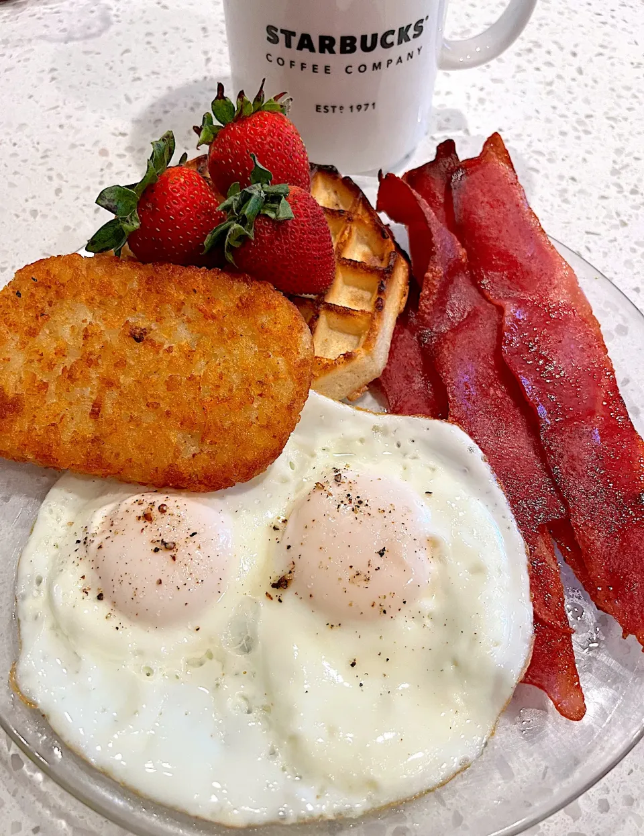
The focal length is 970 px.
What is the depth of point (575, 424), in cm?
28.3
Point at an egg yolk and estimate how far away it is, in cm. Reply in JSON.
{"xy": [358, 546], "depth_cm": 25.6}
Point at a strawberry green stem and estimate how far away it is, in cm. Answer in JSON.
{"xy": [130, 199], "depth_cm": 26.9}
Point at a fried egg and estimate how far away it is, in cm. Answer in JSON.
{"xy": [282, 622], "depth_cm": 24.9}
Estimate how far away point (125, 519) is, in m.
0.26
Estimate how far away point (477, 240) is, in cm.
31.6
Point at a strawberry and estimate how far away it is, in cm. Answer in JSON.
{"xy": [276, 234], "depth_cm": 27.1}
